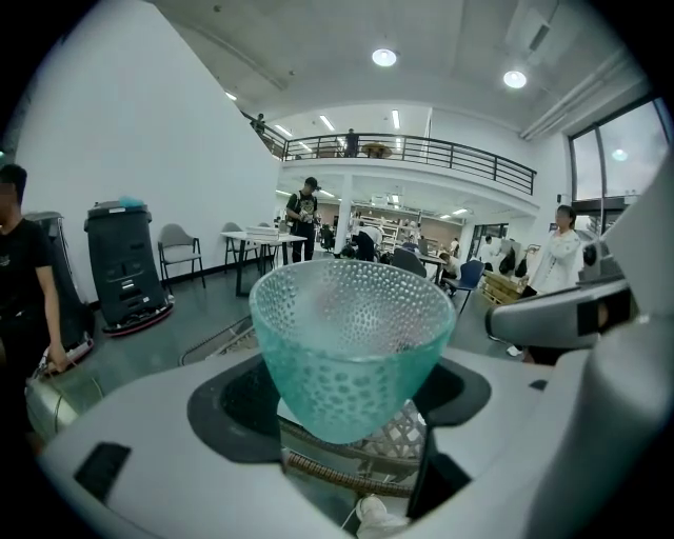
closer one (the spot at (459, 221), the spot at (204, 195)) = the spot at (204, 195)
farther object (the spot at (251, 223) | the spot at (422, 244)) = the spot at (251, 223)
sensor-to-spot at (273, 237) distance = 1.34 meters
